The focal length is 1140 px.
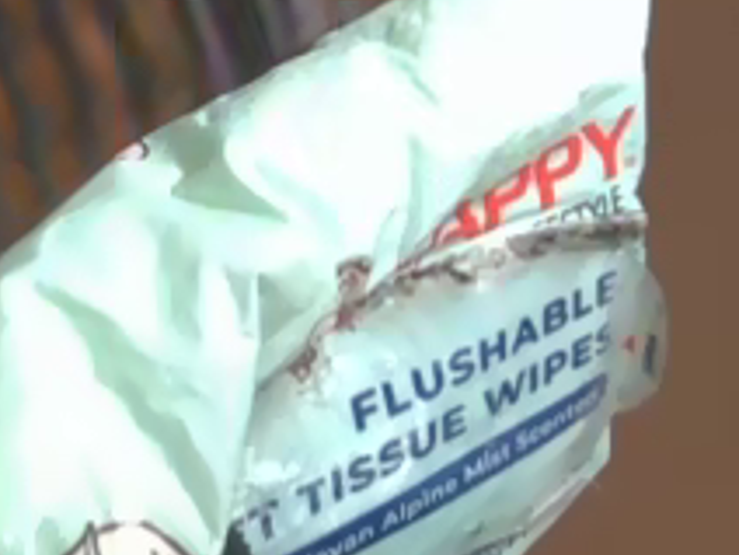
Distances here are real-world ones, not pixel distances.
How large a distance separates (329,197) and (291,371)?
0.049 feet

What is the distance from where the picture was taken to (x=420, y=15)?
104 mm

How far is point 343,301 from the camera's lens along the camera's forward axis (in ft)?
0.31

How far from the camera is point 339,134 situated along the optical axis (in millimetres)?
94

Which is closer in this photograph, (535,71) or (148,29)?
(535,71)

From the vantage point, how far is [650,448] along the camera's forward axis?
68.4 centimetres

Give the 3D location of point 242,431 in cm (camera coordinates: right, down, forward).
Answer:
(-1.0, 1.2, 8.7)

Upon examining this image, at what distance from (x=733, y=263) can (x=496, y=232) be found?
21.58 inches

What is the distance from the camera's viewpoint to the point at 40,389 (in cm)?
7.7

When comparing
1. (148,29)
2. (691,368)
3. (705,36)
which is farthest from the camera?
(691,368)

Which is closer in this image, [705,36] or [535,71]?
[535,71]

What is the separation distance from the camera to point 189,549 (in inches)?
3.15

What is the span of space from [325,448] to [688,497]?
2.043 ft

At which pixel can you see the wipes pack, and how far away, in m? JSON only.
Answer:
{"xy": [291, 357], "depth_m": 0.094}

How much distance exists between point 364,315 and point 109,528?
0.099ft

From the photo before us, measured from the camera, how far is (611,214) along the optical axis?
10.7 cm

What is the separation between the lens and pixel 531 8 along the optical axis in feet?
0.35

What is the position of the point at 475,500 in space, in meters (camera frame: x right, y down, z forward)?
(0.009, 0.020, 0.110)
